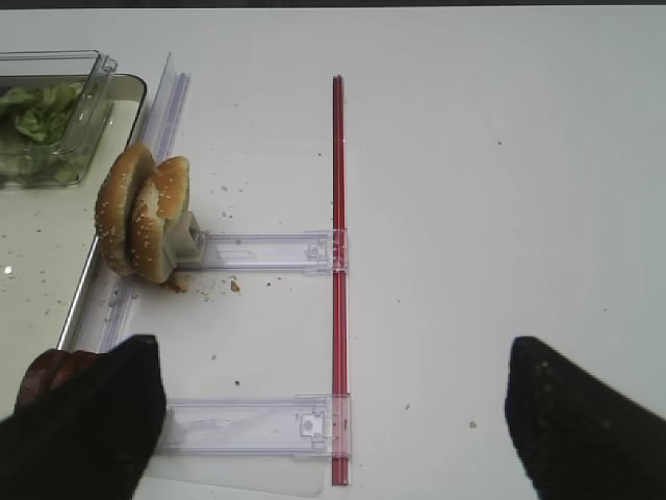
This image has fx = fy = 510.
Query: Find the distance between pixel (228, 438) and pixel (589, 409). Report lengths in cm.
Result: 28.1
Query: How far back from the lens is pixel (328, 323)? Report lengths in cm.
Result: 37.2
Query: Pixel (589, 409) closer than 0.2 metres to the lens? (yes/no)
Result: yes
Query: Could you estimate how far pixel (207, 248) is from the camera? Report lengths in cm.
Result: 41.2
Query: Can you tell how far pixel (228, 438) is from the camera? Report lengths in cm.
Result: 32.4
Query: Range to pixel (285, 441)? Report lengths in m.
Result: 0.323
